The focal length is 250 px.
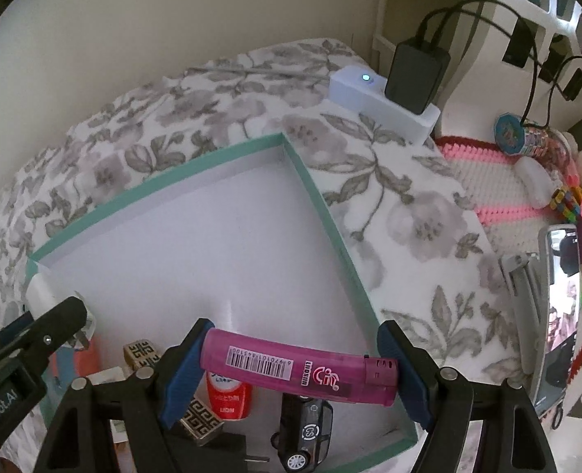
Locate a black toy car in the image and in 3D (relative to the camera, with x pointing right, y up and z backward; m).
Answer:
(304, 432), at (0.006, -0.097, -0.098)

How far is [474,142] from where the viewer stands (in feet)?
0.748

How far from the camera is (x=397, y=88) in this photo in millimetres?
186

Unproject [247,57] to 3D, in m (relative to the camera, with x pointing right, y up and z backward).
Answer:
(-0.065, 0.268, -0.303)

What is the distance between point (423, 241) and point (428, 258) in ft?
0.047

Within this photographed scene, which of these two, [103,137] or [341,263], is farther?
[103,137]

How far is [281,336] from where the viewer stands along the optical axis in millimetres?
150

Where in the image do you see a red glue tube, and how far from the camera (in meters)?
[228, 395], 0.117 meters

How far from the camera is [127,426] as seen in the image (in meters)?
0.042

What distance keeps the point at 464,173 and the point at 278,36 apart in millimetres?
364

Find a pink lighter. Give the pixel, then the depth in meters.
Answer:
[298, 370], 0.084 meters

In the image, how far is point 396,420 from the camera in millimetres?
121

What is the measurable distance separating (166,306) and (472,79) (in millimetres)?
339

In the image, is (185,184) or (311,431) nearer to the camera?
(311,431)

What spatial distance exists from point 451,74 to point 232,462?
1.186 feet

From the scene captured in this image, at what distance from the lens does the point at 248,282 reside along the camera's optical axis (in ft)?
0.544

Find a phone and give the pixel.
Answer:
(556,313)

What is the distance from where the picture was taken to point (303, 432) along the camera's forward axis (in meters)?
0.098

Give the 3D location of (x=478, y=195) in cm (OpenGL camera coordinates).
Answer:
(19.2, 4.6, -20.5)

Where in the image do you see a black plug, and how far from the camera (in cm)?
(224, 460), 9.6 cm

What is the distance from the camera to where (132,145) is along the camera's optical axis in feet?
0.719

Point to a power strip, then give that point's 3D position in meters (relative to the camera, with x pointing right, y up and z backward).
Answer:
(384, 100), at (0.089, 0.133, -0.206)

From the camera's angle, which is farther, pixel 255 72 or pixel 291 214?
pixel 255 72
